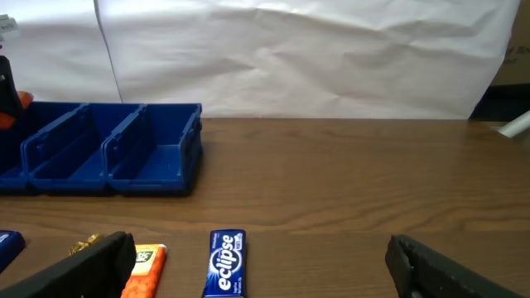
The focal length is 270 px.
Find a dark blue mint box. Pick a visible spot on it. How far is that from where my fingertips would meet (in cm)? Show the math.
Where the fingertips would meet: at (264, 235), depth ≈ 9.9 cm
Dark blue mint box: at (225, 280), depth ≈ 24.8 cm
Forward = object depth − fingertip depth = 24.8 − 9.9 = 14.9 cm
Right of the fingertips ≈ -3.5 cm
Down from the fingertips ≈ 8.7 cm
Straight-line distance = √(forward² + right² + down²) = √(14.9² + (-3.5)² + 8.7²) = 17.6 cm
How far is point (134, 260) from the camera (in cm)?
9.9
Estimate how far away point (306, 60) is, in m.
0.56
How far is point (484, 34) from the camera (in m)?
0.53
